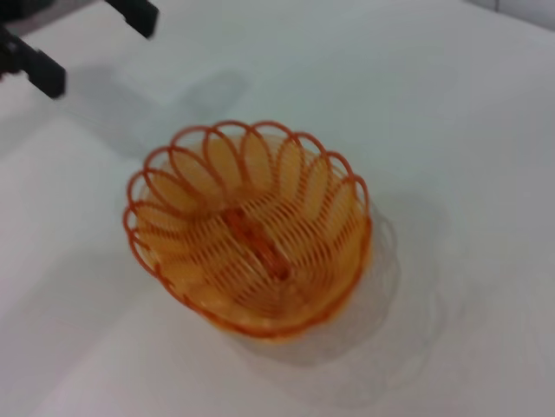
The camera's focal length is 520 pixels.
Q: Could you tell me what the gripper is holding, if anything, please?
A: Nothing; it appears empty
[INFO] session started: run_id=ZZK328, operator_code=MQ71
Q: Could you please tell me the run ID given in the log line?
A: ZZK328
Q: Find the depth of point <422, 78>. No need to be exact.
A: 474mm
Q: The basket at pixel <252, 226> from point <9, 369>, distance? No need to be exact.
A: 183mm
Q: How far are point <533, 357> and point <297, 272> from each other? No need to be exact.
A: 139mm
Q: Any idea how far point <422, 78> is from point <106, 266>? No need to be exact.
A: 313mm
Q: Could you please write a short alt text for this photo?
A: A woven basket with a looped rim sits on a pale surface, with dark gripper tips at the corner.
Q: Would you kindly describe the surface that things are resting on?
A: A plain, whitish surface
